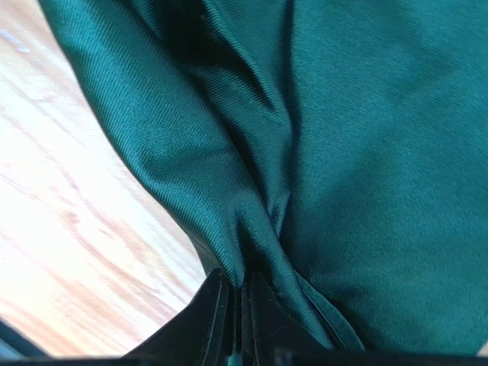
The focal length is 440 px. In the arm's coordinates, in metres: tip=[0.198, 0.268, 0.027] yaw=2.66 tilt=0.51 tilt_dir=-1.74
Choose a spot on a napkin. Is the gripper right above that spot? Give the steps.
Napkin: pixel (438, 139)
Spot straight below the gripper: (241, 256)
Offset right in the picture ≈ 0.063 m
Offset up in the picture ≈ 0.046 m
Picture right, in the arm's axes = (cos(yaw), sin(yaw)) = (cos(2.66), sin(2.66)) = (-0.886, 0.463)
Picture up, in the arm's axes = (-sin(yaw), cos(yaw)) = (-0.463, -0.886)
Move = offset right × picture right + offset up × picture up = 0.063 × (-0.886, 0.463) + 0.046 × (-0.463, -0.886) = (-0.077, -0.012) m
Target = tip + move = (0.198, 0.268) + (-0.077, -0.012) = (0.121, 0.256) m
Length of the move = √((-0.077)² + (-0.012)²) = 0.078 m
Lined up (within 0.02 m)? 0.078 ≥ 0.02, so no
